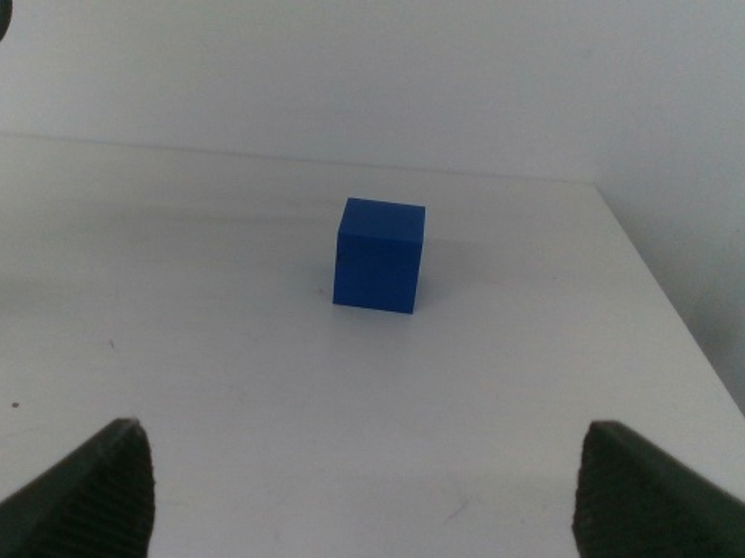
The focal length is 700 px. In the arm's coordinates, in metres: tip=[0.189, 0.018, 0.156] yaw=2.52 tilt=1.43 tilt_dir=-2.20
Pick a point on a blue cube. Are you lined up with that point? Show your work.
Blue cube: pixel (381, 254)
Going straight down, the gripper lands: below the picture
Offset right in the picture ≈ 0.027 m
Offset up in the picture ≈ 0.287 m
Picture right, in the arm's axes = (cos(yaw), sin(yaw)) = (cos(2.52), sin(2.52)) = (-0.813, 0.582)
Picture up, in the arm's axes = (-sin(yaw), cos(yaw)) = (-0.582, -0.813)
Move = offset right × picture right + offset up × picture up = 0.027 × (-0.813, 0.582) + 0.287 × (-0.582, -0.813) = (-0.189, -0.218) m
New position = tip + move = (0.189, 0.018) + (-0.189, -0.218) = (0.000, -0.200) m
Distance to move = √((-0.189)² + (-0.218)²) = 0.289 m
Lined up (within 0.02 m)? 0.289 ≥ 0.02, so no
